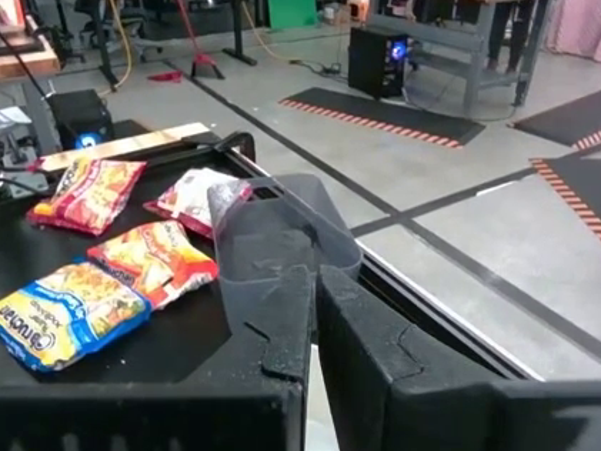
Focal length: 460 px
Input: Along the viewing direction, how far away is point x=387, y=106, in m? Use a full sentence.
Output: The range from the camera to point x=387, y=106 is 3.508 m.
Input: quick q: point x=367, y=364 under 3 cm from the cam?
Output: No
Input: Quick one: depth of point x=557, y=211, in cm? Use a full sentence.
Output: From the lens, point x=557, y=211 is about 225.9 cm away.
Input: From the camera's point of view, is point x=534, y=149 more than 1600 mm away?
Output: Yes
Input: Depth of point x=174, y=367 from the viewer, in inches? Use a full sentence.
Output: Measured from the camera, point x=174, y=367 is 16.9 in away.
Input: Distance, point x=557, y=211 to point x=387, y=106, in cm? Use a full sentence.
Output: The Euclidean distance from point x=557, y=211 to point x=387, y=106 measures 159.9 cm.
